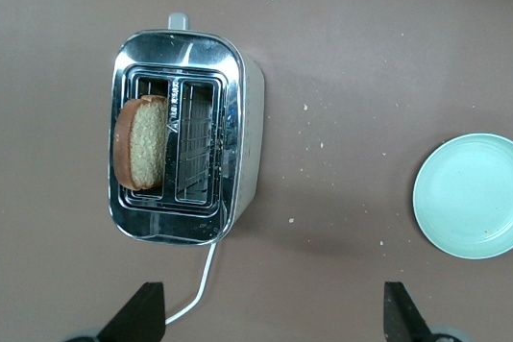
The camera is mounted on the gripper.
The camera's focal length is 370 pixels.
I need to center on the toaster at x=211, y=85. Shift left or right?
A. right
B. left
B
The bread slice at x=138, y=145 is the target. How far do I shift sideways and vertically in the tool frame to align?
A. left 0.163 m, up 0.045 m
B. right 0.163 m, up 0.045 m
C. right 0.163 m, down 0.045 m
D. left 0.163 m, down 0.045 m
A
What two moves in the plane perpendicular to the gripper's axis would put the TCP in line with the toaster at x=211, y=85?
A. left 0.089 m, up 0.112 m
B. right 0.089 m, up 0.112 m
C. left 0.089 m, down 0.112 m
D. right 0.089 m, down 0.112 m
A
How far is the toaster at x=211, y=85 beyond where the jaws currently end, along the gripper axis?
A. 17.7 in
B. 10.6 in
B
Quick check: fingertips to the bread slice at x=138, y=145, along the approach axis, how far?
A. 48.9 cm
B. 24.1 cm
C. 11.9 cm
B
